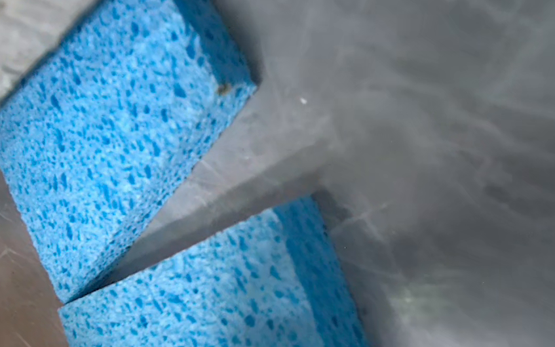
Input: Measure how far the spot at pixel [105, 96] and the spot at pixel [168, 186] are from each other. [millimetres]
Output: 30
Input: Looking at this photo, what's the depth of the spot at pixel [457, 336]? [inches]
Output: 3.5
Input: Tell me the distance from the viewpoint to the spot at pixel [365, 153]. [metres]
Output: 0.097
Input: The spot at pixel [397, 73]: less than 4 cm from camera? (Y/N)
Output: N
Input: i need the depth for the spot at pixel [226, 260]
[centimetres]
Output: 10.5
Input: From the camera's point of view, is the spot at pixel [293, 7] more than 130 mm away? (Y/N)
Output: N
